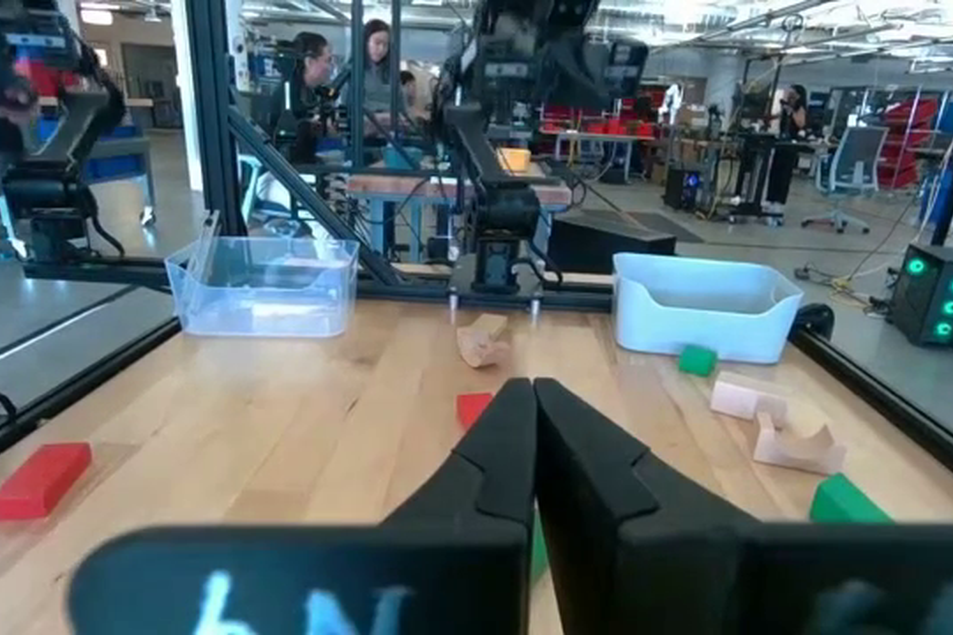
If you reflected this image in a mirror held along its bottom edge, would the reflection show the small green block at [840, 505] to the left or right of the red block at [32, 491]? Right.
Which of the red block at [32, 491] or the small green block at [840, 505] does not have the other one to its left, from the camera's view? The red block.
